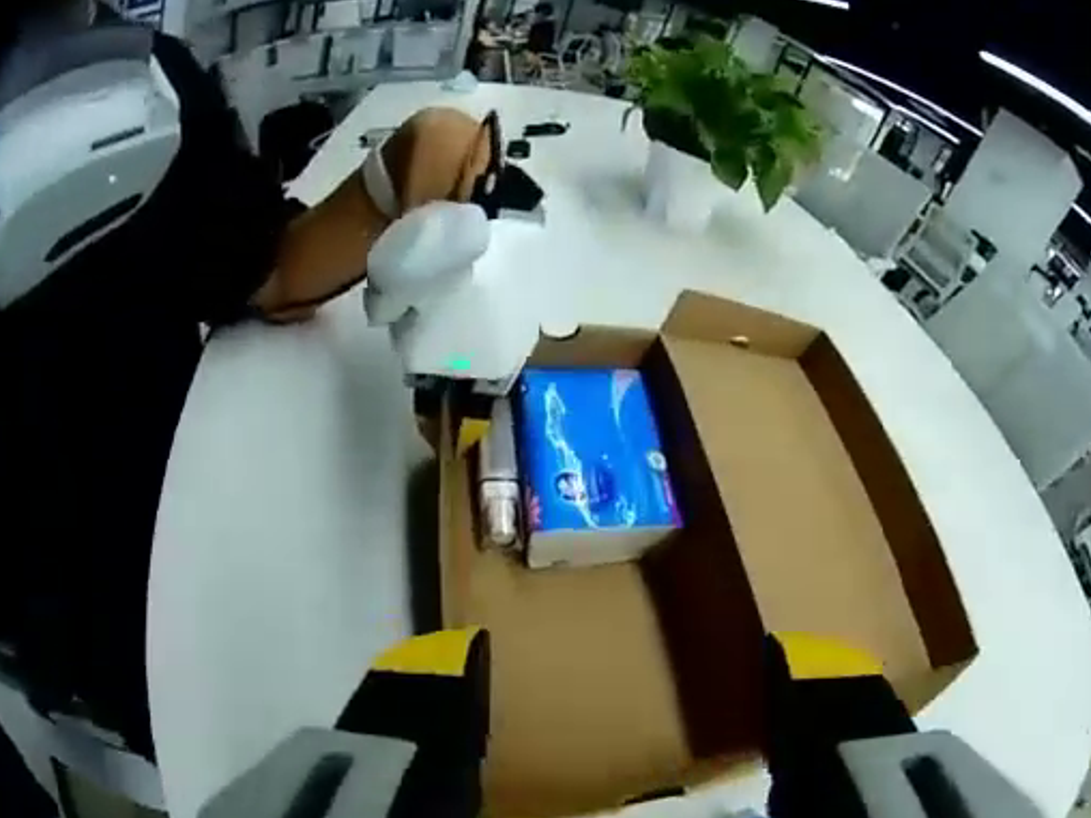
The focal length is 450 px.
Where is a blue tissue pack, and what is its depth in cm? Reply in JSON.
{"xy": [595, 469], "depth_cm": 28.4}
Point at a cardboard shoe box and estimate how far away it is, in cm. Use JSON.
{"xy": [628, 673], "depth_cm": 26.3}
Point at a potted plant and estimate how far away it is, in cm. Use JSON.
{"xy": [724, 125], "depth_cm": 53.0}
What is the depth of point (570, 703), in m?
0.24
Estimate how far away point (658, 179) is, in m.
0.66
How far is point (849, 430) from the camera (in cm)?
33.5
